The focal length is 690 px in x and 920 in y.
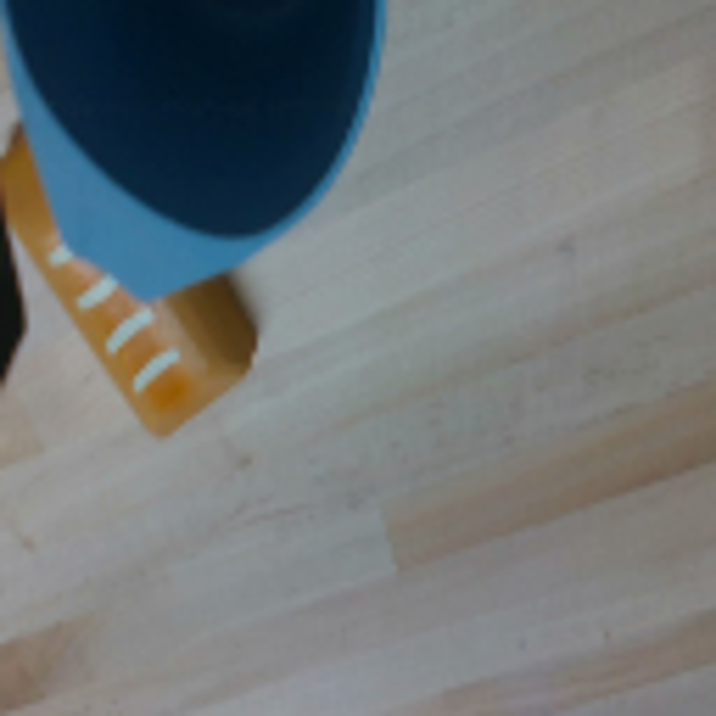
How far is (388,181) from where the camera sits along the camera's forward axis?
25.9cm

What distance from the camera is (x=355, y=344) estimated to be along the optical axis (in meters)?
0.288

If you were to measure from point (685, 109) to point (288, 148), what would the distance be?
159mm

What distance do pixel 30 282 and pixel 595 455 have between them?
246 millimetres

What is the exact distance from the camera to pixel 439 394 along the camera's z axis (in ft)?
0.980

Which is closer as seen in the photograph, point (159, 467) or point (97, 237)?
point (97, 237)

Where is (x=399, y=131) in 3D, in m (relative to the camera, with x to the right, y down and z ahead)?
(0.015, -0.061, 0.251)

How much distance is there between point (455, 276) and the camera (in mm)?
276

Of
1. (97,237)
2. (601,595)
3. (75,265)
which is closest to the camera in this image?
(97,237)

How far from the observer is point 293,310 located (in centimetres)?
28.0

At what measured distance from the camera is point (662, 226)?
0.882 ft

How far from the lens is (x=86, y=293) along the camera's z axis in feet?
0.815

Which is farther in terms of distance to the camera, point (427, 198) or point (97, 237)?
point (427, 198)

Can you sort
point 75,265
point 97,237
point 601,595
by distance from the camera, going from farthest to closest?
1. point 601,595
2. point 75,265
3. point 97,237

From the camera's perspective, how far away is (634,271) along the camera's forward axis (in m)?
0.276

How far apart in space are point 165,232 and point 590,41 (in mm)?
159

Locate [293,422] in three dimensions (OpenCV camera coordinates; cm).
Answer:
(-2.9, 2.2, 30.4)

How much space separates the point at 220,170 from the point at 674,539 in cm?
26.9

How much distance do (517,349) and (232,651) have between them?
191 mm

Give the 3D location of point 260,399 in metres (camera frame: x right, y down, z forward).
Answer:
(-0.043, 0.014, 0.298)

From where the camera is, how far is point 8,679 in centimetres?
36.7

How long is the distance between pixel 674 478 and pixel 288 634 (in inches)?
7.74

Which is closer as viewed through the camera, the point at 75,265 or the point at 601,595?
the point at 75,265
